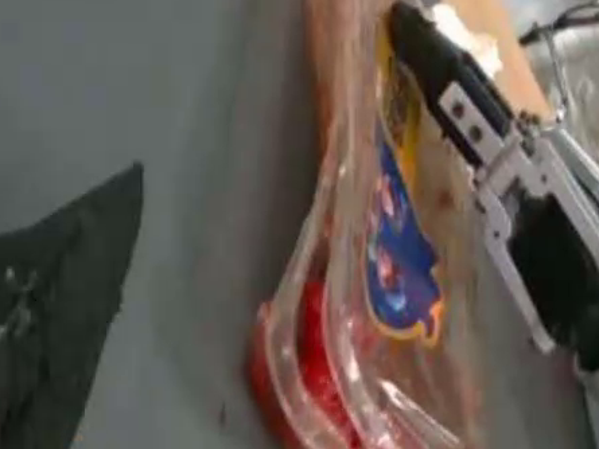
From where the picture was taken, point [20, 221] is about 6 inches away.
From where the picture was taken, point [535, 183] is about 10 inches away.
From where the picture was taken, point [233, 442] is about 7 inches away.
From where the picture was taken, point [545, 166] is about 10 inches away.
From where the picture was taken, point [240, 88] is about 9 inches away.
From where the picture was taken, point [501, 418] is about 14 inches away.
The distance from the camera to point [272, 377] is 7 inches.
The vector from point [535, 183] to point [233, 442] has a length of 5 inches.
